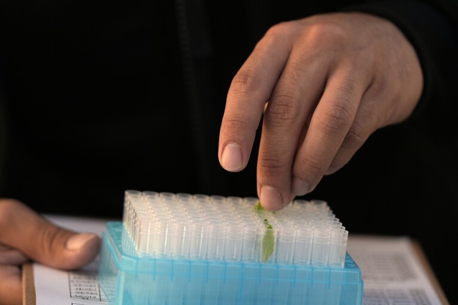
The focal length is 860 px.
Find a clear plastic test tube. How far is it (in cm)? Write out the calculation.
Pixel: (304, 245)
Endpoints: (301, 263), (306, 224)
Span in pixels = sqrt((306 - 301)^2 + (263 - 224)^2) = 39 px
True span: about 2.0 cm
Depth = focal length * true span / span in pixels = 860 * 2.0 / 39 = 44.1 cm
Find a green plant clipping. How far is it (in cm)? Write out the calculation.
Pixel: (267, 243)
Endpoints: (264, 262), (266, 219)
Span in pixels = sqrt((266 - 264)^2 + (262 - 219)^2) = 43 px
True span: about 2.2 cm
Depth = focal length * true span / span in pixels = 860 * 2.2 / 43 = 44.0 cm
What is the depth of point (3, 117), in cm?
63.8
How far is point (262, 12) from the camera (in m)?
0.649
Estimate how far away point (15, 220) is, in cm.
49.8
